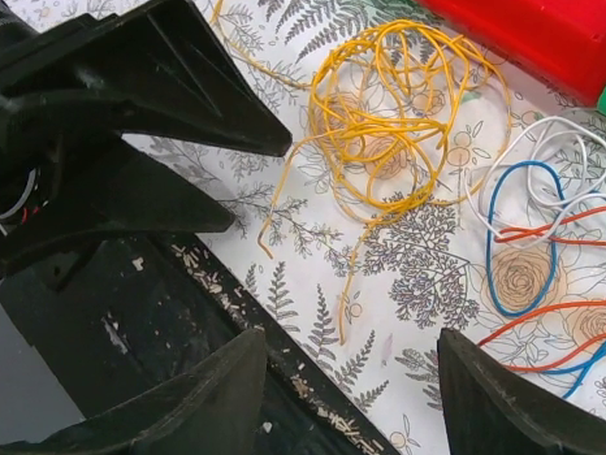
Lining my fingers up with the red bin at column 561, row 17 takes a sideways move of 9.3 cm to the right.
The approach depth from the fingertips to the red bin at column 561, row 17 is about 15.4 cm.
